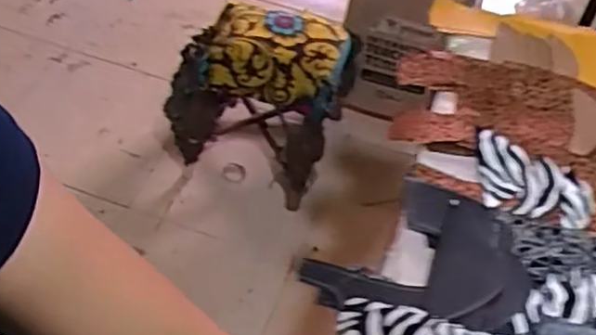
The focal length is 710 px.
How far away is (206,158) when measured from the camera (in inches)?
69.04

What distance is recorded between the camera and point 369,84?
1.781 meters

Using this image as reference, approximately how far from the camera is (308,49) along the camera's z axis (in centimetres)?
148.5

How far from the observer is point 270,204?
67.08 inches

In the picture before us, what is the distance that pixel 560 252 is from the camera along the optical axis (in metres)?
0.703

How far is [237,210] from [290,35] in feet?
1.508

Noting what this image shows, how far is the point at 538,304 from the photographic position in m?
0.671

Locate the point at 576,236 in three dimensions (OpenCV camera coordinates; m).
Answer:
(0.283, 0.070, 0.718)

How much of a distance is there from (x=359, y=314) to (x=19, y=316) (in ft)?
1.304

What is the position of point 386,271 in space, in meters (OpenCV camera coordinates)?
(0.089, 0.104, 0.707)

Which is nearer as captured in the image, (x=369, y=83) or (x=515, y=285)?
(x=515, y=285)

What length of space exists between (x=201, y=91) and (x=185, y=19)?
0.700 m

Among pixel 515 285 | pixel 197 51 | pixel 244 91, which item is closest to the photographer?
pixel 515 285

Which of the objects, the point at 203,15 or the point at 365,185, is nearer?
the point at 365,185

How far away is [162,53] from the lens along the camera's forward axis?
194.6 centimetres

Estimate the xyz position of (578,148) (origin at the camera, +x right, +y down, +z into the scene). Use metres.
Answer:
(0.320, -0.022, 0.805)

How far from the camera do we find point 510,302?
66.8 cm

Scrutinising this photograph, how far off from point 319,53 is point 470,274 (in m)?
0.881

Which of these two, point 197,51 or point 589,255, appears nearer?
point 589,255

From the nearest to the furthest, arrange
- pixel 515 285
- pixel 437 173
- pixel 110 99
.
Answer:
pixel 515 285, pixel 437 173, pixel 110 99

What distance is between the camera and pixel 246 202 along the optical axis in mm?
1719

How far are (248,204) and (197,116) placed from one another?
282 millimetres

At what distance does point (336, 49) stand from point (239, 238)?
510 millimetres
